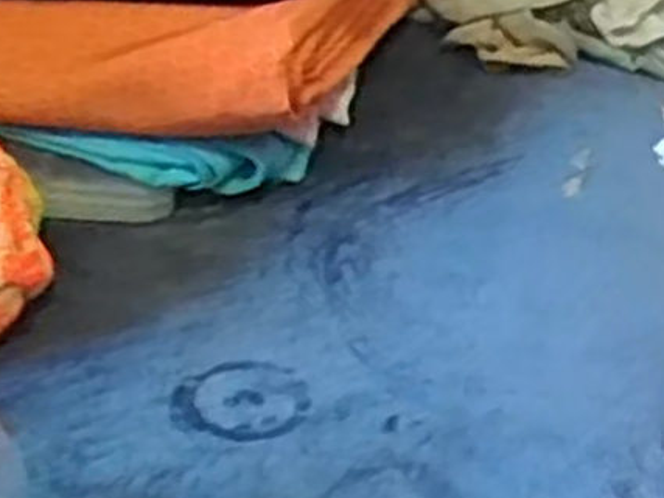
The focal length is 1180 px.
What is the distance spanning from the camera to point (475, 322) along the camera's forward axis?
0.604 m

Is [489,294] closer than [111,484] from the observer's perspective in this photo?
No

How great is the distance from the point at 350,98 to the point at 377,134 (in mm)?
27

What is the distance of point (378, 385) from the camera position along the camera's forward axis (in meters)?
0.572

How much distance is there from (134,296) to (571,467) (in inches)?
9.68

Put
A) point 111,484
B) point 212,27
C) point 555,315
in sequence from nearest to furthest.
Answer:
point 111,484
point 555,315
point 212,27

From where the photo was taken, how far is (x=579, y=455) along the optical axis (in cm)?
52.1

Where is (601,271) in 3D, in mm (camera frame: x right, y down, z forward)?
(148, 11, 639)

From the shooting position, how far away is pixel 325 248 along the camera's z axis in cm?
67.0

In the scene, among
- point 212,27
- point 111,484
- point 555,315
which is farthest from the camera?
point 212,27

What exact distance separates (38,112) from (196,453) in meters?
0.231

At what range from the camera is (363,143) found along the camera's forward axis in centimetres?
76.2

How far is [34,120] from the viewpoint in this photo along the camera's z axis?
26.77 inches

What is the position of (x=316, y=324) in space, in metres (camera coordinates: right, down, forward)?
(-0.006, 0.039, 0.615)

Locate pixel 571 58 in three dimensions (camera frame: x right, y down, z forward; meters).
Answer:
(0.176, -0.140, 0.867)

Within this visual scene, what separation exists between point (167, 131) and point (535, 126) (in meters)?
0.243

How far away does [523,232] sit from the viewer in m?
0.668

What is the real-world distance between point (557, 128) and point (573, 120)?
2.0 cm

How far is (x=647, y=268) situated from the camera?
0.650m

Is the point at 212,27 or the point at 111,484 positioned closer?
the point at 111,484

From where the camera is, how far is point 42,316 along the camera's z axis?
610mm

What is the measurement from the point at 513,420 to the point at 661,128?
34.8 cm

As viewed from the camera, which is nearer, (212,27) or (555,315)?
(555,315)
